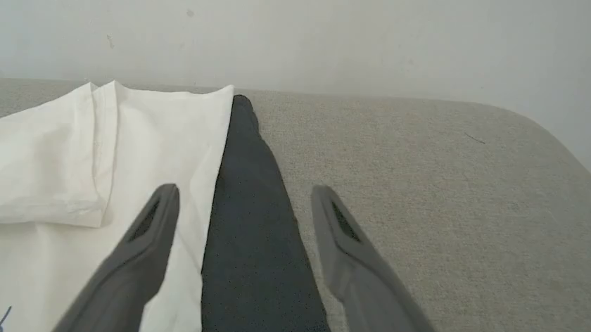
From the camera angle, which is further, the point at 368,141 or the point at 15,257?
the point at 368,141

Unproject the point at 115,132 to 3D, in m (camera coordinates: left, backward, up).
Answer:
(0.160, -0.290, 0.029)

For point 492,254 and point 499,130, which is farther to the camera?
point 499,130

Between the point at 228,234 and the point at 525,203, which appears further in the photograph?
the point at 525,203

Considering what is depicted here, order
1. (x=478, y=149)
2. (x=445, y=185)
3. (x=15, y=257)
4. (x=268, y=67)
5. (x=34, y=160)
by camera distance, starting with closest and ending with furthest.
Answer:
(x=15, y=257), (x=34, y=160), (x=445, y=185), (x=478, y=149), (x=268, y=67)

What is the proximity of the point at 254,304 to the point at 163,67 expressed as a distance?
0.428 metres

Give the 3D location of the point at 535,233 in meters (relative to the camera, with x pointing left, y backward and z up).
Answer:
(-0.182, -0.291, -0.051)

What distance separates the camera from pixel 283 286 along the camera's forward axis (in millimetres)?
213

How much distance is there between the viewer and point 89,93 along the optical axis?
0.332 m

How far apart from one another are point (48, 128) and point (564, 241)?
0.430 meters

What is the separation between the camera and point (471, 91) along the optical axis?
565mm

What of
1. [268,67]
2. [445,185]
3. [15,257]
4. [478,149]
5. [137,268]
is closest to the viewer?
[137,268]

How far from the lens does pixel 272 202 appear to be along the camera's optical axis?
257 millimetres

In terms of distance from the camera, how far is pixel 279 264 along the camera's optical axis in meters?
0.222

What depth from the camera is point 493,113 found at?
0.445m

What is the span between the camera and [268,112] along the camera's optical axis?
0.367 metres

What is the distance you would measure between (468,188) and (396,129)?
0.297 ft

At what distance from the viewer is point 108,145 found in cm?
27.6

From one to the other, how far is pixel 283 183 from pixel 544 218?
213 mm

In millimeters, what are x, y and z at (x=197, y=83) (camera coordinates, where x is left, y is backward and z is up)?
(156, -534, 132)

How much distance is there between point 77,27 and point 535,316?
23.44 inches

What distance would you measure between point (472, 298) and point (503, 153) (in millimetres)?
188

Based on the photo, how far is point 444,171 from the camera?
0.330 m
